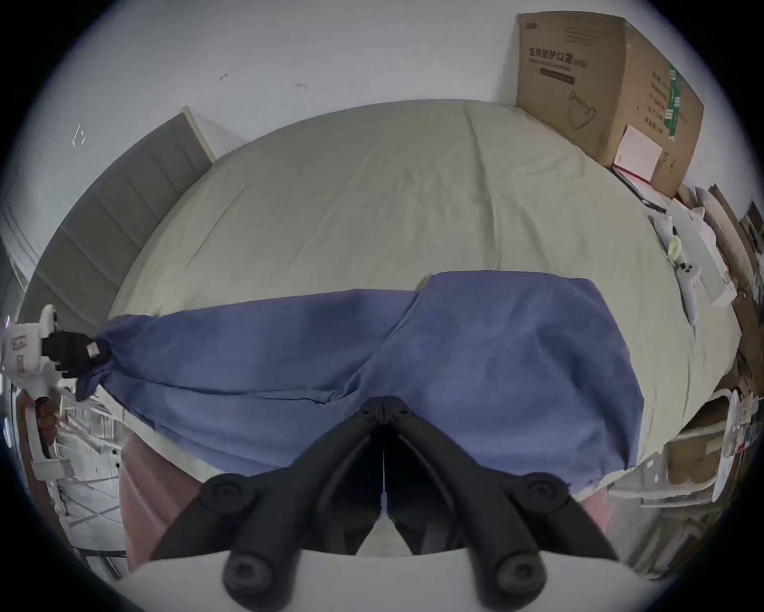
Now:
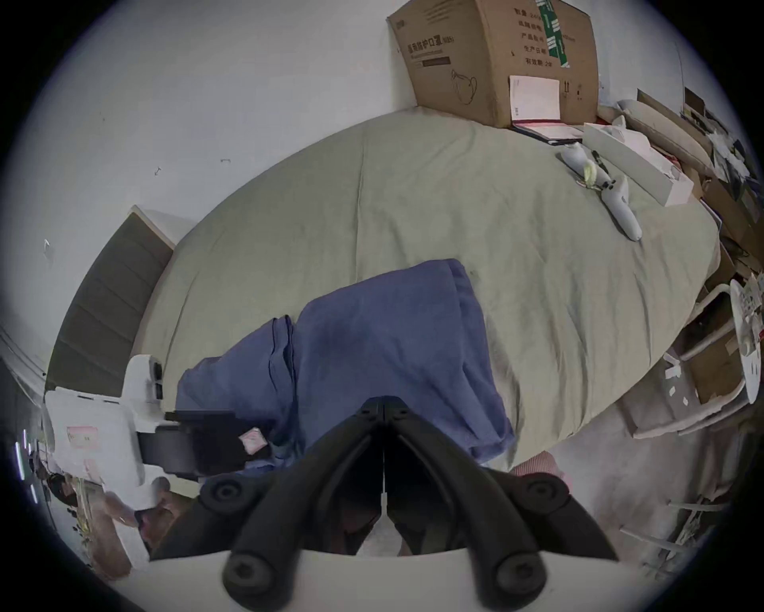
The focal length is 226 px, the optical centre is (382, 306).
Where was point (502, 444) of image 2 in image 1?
[604, 469]
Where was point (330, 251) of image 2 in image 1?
[454, 217]
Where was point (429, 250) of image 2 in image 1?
[564, 262]
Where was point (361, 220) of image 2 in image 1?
[488, 197]
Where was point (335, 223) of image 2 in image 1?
[456, 189]
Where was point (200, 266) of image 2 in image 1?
[251, 182]
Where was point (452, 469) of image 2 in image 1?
on the gripper
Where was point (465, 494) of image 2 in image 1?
on the gripper
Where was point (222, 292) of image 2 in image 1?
[284, 216]
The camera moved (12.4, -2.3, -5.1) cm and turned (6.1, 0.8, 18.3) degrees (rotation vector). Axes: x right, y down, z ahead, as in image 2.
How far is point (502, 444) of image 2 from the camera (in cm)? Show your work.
Match in image 1: (604, 469)
Lens distortion: too large to triangulate
Estimated depth ≈ 12.9 cm
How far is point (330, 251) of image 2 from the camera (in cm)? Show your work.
Match in image 1: (454, 217)
Lens distortion: too large to triangulate
Estimated depth ≈ 31.4 cm
